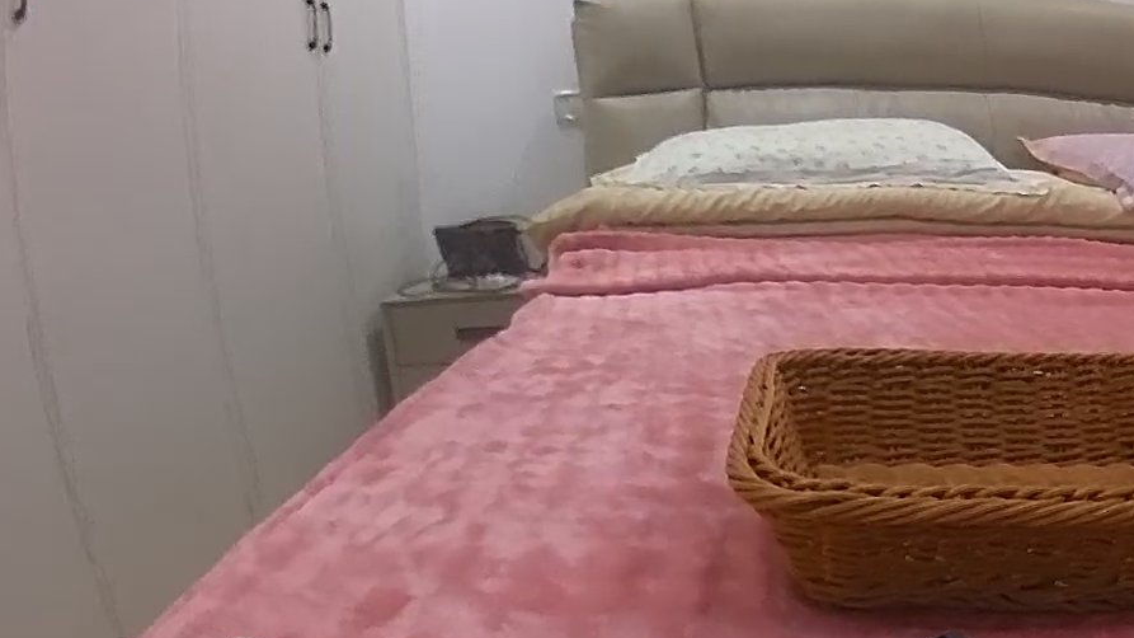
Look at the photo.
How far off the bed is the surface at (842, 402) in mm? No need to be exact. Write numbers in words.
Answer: thirty-seven millimetres
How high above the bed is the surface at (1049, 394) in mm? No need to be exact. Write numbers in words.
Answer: forty-three millimetres
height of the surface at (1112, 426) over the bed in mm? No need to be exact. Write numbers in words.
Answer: twenty-nine millimetres
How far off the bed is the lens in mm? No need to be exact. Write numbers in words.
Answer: one hundred sixty-six millimetres
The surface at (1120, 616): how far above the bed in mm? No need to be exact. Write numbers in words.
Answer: zero millimetres
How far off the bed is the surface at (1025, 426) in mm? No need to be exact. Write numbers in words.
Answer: twenty-eight millimetres
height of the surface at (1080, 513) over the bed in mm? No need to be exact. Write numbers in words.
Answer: fifty-seven millimetres
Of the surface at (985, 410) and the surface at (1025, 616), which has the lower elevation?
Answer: the surface at (1025, 616)
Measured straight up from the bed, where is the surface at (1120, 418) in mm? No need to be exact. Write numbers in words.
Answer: thirty-two millimetres
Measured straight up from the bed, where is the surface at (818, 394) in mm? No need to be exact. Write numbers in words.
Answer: forty-one millimetres
